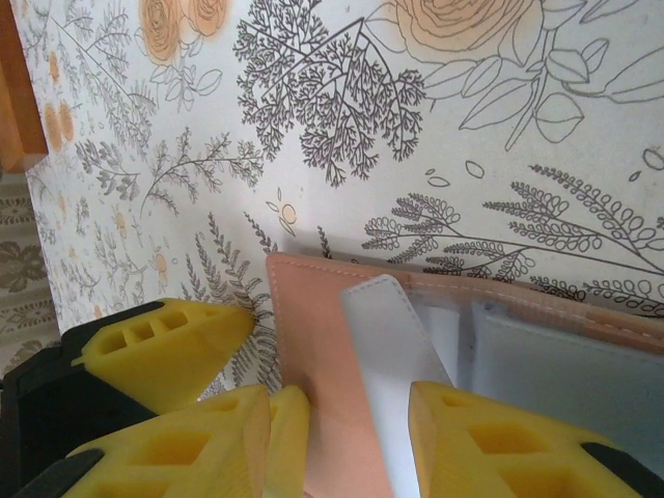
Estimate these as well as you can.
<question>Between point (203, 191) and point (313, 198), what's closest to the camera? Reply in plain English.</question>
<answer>Of point (203, 191) and point (313, 198), the one in front from the camera's view is point (313, 198).</answer>
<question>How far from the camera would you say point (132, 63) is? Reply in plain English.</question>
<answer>Along the camera's viewing axis, point (132, 63) is 0.210 meters out.</answer>
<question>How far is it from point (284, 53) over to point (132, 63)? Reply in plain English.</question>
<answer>The estimated distance from point (132, 63) to point (284, 53) is 0.122 meters.</answer>
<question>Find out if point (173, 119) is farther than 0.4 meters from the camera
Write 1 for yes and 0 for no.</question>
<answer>0</answer>
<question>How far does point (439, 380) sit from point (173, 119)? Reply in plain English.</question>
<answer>The actual distance between point (173, 119) and point (439, 380) is close to 0.170 meters.</answer>
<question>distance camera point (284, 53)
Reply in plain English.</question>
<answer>The estimated depth of point (284, 53) from the camera is 0.133 meters.</answer>
